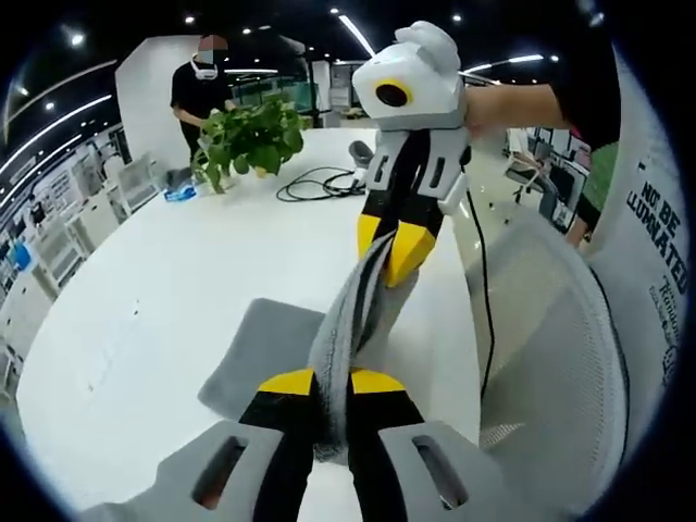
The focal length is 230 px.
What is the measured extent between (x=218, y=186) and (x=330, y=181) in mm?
344

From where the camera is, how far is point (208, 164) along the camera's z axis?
0.56 metres

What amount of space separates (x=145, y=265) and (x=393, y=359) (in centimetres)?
59.2

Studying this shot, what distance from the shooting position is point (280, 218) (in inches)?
21.13

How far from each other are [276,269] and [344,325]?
31.4cm

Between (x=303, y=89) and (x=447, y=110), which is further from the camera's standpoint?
(x=303, y=89)

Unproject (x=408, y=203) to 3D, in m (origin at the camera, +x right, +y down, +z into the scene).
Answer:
(0.048, -0.044, 0.158)

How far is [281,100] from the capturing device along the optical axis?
540mm

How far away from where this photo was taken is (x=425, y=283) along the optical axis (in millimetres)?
368

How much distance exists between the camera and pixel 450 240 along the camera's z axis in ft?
1.49

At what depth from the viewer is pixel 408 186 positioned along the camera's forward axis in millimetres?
182

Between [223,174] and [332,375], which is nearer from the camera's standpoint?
[332,375]

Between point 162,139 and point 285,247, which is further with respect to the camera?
point 162,139

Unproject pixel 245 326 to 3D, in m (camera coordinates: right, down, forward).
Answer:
(-0.142, 0.091, 0.310)

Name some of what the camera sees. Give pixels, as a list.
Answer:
- white counter (141, 317)

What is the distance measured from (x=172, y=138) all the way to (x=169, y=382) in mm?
3018

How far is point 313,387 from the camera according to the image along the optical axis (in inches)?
3.63

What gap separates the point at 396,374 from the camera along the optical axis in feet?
0.84
